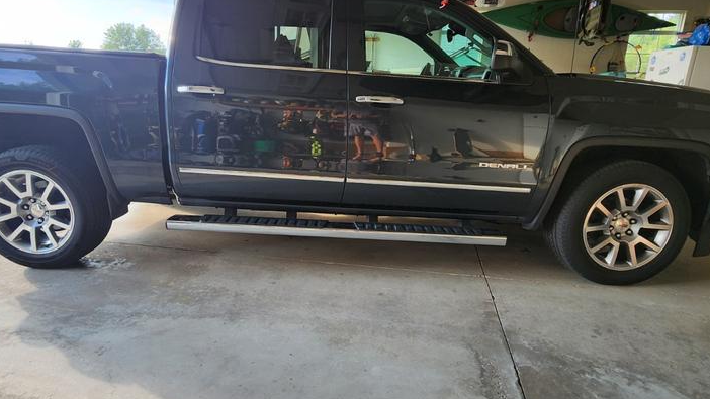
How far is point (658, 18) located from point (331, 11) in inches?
403

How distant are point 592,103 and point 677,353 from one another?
147 centimetres

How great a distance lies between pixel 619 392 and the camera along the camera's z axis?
1961 millimetres

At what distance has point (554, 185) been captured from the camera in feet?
9.20

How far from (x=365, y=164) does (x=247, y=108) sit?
83 cm

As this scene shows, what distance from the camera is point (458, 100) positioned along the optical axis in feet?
8.79

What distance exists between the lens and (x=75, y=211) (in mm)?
2722

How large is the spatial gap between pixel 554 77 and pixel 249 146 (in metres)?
2.00

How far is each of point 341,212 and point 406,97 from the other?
0.88 m

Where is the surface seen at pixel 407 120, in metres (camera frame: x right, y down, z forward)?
(0.32, -0.50, 2.69)

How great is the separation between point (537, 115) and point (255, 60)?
181 centimetres

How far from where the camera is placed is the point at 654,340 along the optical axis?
2393 mm

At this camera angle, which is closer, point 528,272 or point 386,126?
point 386,126

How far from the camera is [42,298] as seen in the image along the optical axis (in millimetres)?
2472

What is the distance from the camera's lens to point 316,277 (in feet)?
9.61

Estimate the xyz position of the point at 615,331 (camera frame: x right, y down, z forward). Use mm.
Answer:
(1438, 732, 2452)

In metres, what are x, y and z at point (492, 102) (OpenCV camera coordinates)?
(0.85, -0.61, 2.69)

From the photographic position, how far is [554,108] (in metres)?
2.72

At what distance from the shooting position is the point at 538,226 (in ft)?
9.70
